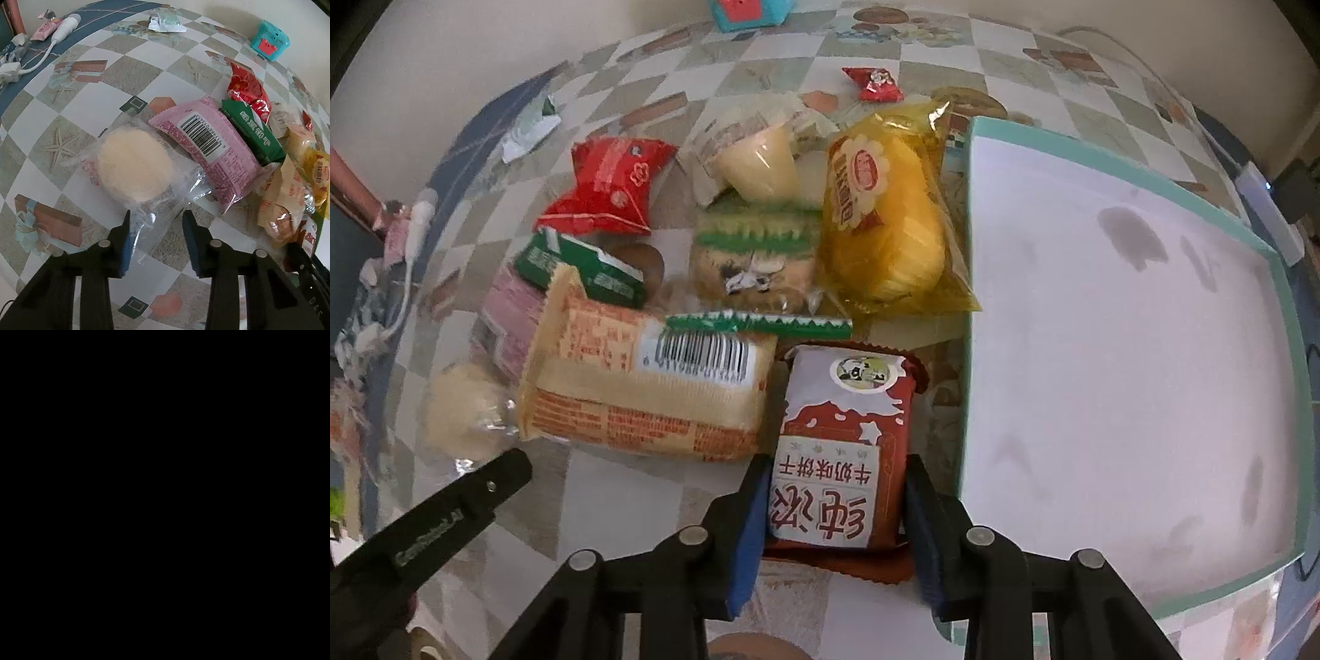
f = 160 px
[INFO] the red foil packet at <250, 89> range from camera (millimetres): 143
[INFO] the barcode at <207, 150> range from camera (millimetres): 116
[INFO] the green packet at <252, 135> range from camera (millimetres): 121
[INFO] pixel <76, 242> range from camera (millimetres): 110
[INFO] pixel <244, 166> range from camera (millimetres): 115
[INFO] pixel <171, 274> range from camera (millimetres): 114
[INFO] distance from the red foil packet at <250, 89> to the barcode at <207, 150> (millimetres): 104
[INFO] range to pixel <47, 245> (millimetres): 103
